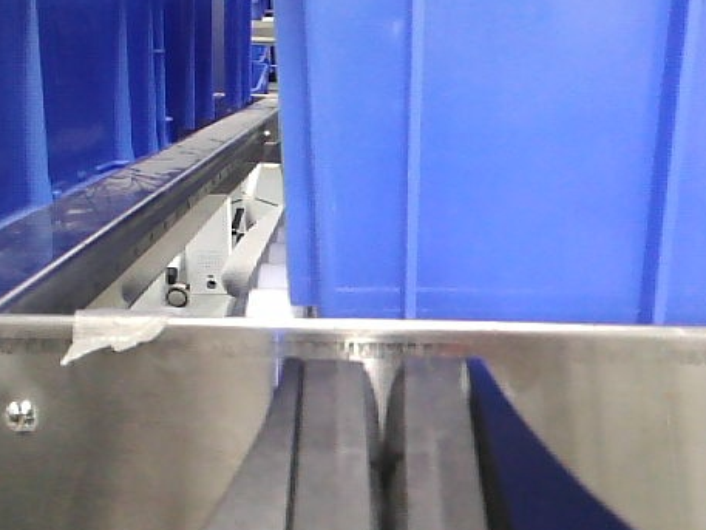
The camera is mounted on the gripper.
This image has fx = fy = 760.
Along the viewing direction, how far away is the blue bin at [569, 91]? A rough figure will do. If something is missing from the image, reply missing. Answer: 221 mm
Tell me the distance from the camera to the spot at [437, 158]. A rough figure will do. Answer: 230 mm
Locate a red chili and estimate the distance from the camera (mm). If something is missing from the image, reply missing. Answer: missing
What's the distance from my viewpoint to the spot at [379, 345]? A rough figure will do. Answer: 227 mm
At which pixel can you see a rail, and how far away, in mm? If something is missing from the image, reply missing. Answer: [661, 448], 226 mm
